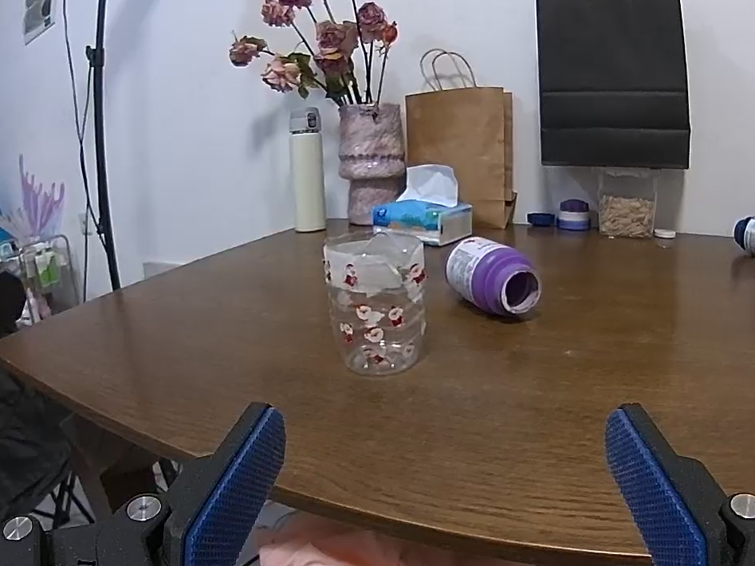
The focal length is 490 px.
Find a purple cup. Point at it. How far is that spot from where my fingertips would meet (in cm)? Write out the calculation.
Where the fingertips would meet: pixel (450, 408), depth ≈ 12.9 cm
Purple cup: pixel (493, 279), depth ≈ 42.3 cm
Ahead = object depth - fingertip depth = 42.3 - 12.9 = 29.4 cm
Right of the fingertips ≈ 4.0 cm
Down from the fingertips ≈ -3.1 cm
Distance = √(ahead² + right² + down²) = √(29.4² + 4.0² + (-3.1)²) = 29.8 cm
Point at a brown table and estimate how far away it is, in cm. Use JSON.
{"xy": [532, 410], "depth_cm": 29.0}
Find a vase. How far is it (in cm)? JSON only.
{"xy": [372, 171], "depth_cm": 90.9}
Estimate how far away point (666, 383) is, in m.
0.312
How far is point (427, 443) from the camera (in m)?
0.261
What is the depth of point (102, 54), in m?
0.808
